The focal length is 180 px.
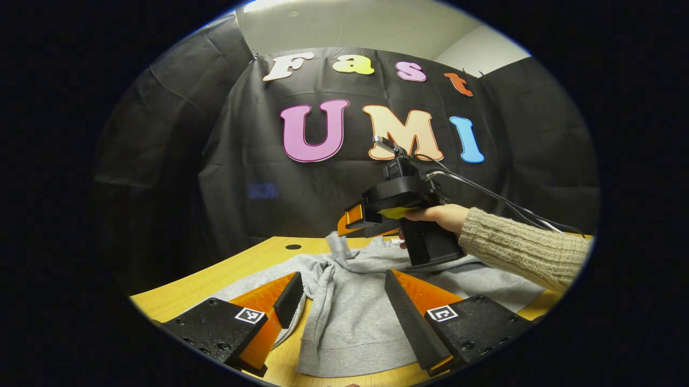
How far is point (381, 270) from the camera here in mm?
305

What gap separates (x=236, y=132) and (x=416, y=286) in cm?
88.9

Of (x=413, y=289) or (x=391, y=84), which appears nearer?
(x=413, y=289)

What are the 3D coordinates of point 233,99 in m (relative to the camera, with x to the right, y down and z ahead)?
(-0.602, -0.601, 0.641)

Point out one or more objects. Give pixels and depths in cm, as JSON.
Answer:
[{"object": "grey garment", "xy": [350, 317], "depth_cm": 16.2}]

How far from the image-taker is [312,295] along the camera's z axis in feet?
0.77

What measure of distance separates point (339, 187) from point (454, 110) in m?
0.72

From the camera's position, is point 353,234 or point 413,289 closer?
point 413,289

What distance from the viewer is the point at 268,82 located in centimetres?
64.9

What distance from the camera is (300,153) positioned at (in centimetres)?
64.9

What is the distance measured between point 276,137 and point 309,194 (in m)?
0.31

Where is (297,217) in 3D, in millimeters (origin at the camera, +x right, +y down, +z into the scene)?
(-189, 94, 667)

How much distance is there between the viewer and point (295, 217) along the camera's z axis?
0.67 metres

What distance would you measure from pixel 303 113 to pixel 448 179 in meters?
0.70

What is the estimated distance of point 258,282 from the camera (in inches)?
9.99

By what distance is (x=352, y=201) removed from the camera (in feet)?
2.17

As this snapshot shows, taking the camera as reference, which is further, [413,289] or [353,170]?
[353,170]

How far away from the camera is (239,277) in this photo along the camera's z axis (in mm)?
274
